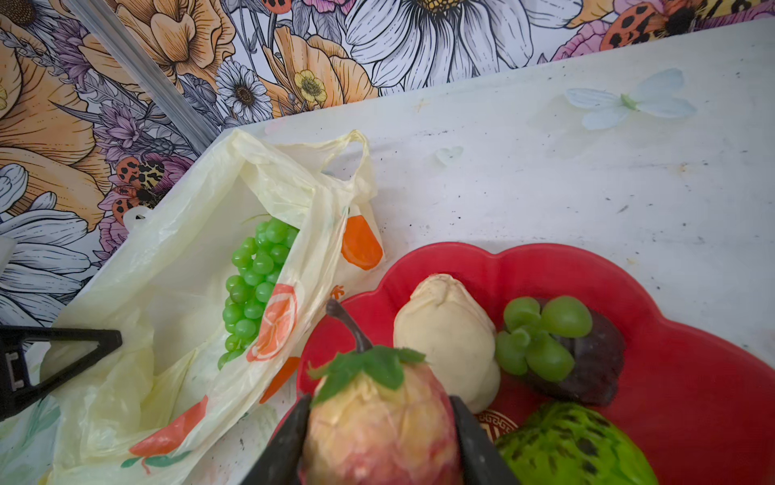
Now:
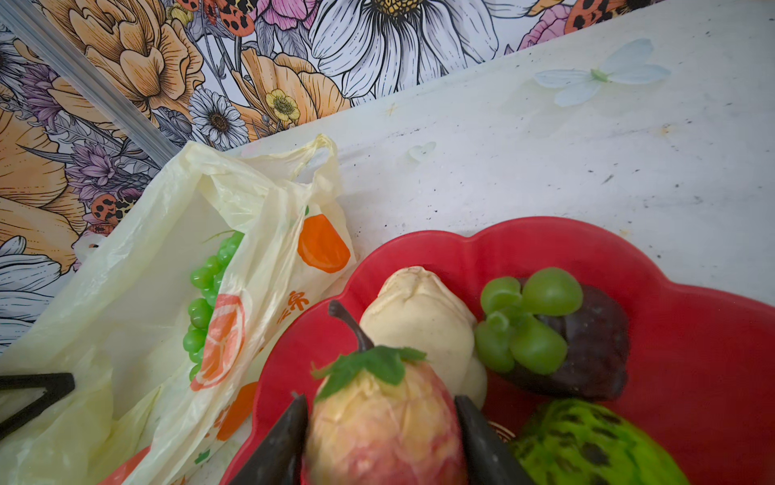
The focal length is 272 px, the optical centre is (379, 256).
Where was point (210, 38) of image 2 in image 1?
[244, 11]
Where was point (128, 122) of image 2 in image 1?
[153, 85]
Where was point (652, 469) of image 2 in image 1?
[628, 461]
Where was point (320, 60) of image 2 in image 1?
[353, 46]
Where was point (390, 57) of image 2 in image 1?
[424, 52]
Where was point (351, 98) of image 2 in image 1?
[380, 88]
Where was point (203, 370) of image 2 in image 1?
[257, 345]
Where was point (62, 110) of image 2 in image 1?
[92, 68]
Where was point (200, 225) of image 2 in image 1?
[238, 207]
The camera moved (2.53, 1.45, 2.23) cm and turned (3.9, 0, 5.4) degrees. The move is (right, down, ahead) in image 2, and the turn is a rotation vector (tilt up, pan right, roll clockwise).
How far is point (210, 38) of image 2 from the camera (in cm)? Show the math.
Same point in image 1: (244, 11)
Lens distortion: small, but non-square pixels can throw off triangulation
Depth: about 45.3 cm
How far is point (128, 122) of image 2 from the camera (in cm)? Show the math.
Same point in image 1: (153, 85)
Lens distortion: small, but non-square pixels can throw off triangulation
Depth: about 59.5 cm
